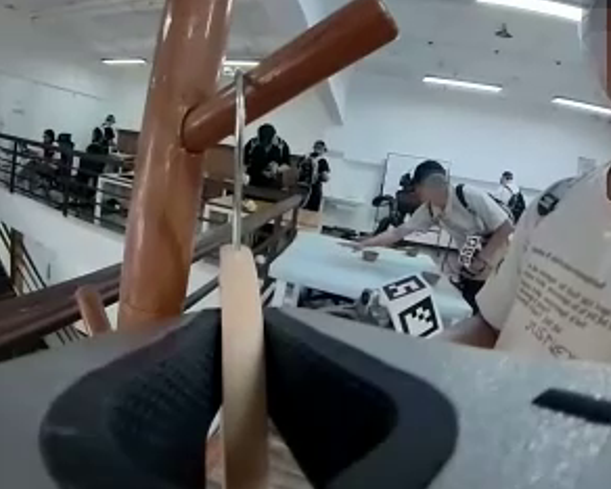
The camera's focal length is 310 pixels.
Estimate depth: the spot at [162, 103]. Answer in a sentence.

I'd say 0.11 meters.

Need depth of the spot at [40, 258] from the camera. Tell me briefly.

Looks like 4.54 meters.

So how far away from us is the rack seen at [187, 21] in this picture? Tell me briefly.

Looks like 0.10 meters.

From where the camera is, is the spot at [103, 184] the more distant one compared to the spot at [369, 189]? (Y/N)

N

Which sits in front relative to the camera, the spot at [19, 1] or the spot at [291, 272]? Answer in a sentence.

It's the spot at [291, 272].

